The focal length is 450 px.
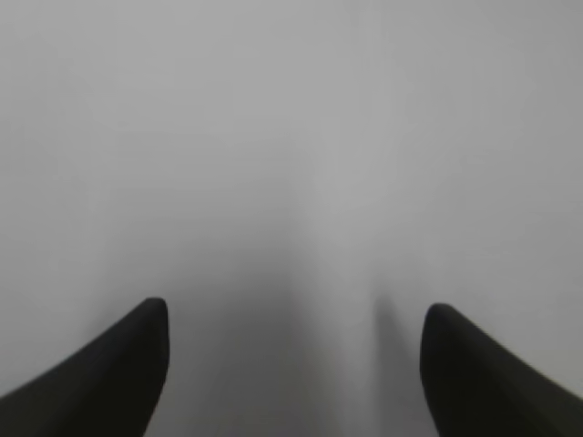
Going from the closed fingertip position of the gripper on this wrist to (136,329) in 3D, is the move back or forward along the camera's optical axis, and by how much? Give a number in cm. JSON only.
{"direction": "back", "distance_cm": 2.3}

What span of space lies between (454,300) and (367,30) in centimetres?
16.7

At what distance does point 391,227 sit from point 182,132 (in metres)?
0.11

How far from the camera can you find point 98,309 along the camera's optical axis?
15.8 centimetres

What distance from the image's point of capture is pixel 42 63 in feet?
0.81

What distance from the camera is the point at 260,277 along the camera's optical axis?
0.540 ft

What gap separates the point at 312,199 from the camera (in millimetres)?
185

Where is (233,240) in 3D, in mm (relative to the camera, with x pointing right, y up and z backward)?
(-23, -14, -174)

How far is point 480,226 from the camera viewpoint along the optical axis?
176 mm

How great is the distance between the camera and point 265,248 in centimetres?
17.1

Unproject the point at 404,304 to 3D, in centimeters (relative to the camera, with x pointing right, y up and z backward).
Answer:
(3.9, -3.5, -15.7)

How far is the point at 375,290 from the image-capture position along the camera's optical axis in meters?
0.16

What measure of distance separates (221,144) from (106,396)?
0.14 metres

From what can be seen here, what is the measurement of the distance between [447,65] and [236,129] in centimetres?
11.7

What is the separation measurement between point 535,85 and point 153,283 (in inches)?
7.94

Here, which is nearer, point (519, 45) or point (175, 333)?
point (175, 333)

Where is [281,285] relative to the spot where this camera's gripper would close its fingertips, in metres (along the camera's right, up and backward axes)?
(-0.006, 0.002, -0.042)

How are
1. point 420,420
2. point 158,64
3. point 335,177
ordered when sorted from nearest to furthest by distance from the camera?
point 420,420, point 335,177, point 158,64

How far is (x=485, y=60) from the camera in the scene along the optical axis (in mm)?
237

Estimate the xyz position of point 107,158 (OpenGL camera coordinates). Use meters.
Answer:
(-0.082, 0.020, -0.201)

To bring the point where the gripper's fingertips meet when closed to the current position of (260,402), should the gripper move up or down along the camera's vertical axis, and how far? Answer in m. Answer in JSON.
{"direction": "down", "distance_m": 0.030}

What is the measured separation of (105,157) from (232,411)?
4.87 inches

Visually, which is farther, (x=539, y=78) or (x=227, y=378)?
(x=539, y=78)

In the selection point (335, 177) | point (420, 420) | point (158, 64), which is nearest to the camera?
point (420, 420)

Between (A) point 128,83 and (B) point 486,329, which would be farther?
(A) point 128,83

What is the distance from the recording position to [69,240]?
0.17 metres

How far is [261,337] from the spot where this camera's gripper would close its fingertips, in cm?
3.6
